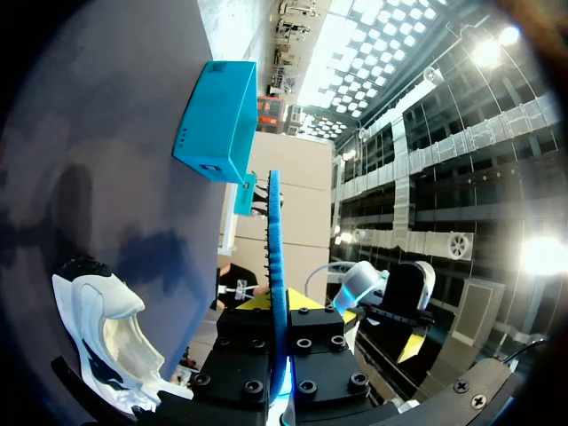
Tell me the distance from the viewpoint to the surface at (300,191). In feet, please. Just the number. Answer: 8.2
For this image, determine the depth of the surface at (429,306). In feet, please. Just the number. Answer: 10.6
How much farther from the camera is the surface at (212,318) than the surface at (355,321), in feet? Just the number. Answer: 5.8
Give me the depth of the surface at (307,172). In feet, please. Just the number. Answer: 8.5
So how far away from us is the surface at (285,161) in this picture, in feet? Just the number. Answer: 8.4
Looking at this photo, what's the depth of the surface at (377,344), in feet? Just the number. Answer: 14.2
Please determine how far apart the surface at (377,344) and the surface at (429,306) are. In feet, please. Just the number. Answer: 7.1
